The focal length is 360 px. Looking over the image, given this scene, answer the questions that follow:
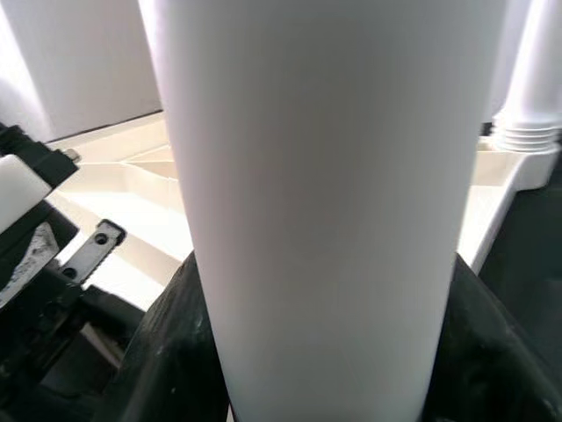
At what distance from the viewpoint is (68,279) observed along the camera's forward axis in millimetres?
139

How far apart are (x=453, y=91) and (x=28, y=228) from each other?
0.437 feet

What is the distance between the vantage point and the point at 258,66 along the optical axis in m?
0.04

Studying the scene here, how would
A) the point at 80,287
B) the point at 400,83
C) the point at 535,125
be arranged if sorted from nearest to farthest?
1. the point at 400,83
2. the point at 80,287
3. the point at 535,125

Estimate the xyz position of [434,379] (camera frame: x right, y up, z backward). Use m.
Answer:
(0.026, -0.030, -0.061)

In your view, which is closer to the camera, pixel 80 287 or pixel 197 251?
pixel 197 251

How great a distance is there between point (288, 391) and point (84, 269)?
12.9cm

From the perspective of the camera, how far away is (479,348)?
0.184 ft

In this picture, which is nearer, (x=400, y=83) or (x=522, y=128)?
(x=400, y=83)

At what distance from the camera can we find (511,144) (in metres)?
0.38

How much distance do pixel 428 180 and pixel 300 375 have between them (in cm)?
3.5

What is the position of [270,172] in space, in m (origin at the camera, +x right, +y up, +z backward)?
(-0.002, 0.005, -0.049)

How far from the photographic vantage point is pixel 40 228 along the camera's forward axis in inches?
4.87

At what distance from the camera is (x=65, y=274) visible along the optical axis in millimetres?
140

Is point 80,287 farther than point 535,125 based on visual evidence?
No

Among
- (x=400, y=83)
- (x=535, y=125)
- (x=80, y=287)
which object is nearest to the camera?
(x=400, y=83)

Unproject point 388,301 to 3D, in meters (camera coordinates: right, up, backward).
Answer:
(0.016, -0.014, -0.053)

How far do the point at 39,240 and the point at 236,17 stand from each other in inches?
4.76

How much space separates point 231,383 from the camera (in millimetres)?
61

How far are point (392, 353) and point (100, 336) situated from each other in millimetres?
144

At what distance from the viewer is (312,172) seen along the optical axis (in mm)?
48

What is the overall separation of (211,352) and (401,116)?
4.8 cm

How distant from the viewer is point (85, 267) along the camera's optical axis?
0.15 meters
